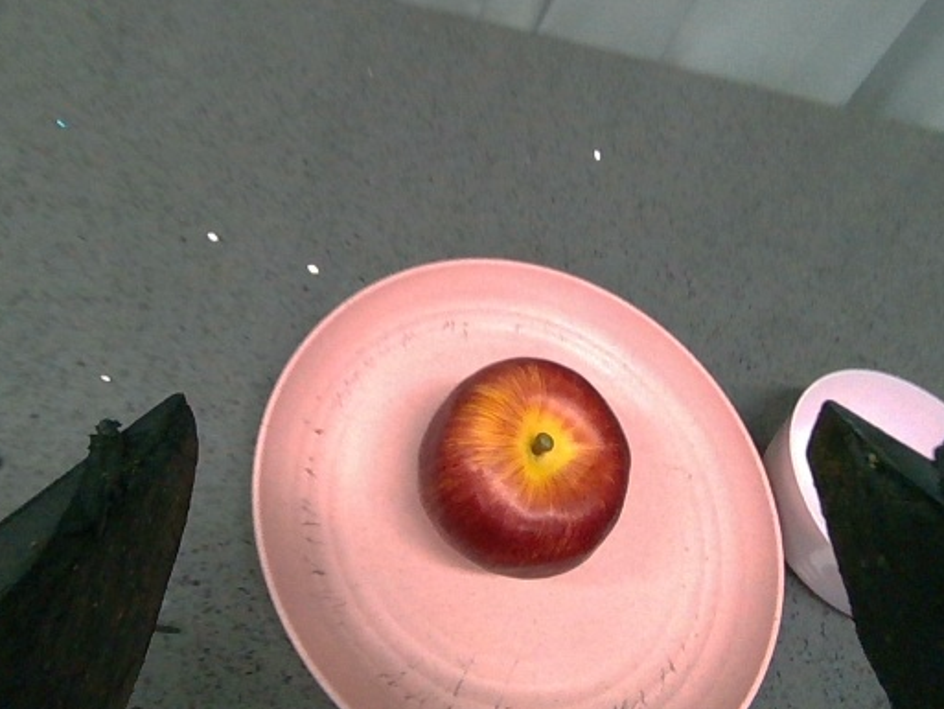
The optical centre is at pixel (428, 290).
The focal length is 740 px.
Prompt: If the gripper's fingertips are the origin and the axes are the camera's (x right, y down, z forward), what are the apple's coordinates in millimetres?
Response: (24, 37, 155)

